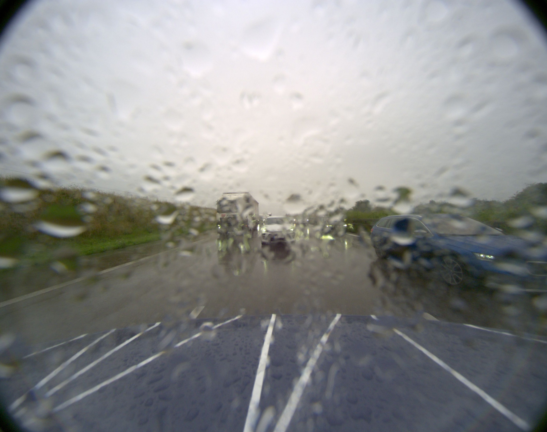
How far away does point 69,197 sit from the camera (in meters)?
14.7

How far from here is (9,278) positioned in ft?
21.2

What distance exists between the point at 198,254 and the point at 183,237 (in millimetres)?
11140

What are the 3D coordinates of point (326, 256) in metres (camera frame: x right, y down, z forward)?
(2.08, 1.53, 7.70)

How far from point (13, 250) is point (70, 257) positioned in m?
2.85

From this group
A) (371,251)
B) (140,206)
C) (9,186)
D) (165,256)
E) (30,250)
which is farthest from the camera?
(140,206)

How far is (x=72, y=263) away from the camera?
8.40 m

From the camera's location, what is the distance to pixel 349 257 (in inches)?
293

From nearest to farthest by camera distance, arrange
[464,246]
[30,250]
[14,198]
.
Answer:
1. [464,246]
2. [30,250]
3. [14,198]

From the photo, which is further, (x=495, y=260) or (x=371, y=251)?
(x=371, y=251)

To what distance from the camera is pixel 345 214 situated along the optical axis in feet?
65.3

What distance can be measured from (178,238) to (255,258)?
13.0m

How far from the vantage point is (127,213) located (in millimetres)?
17935

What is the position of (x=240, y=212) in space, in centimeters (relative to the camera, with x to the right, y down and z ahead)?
(-290, -51, 1627)

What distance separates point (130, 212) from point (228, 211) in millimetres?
11989

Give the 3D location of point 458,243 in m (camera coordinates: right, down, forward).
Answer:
(4.00, 0.55, 4.17)

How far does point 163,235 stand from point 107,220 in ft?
15.0

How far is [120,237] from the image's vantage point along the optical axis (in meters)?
14.8

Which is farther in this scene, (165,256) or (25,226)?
(25,226)

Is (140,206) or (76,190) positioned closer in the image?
(76,190)

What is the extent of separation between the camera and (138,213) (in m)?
19.9

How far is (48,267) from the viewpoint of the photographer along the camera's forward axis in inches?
294

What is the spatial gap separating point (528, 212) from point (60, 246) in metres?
19.8
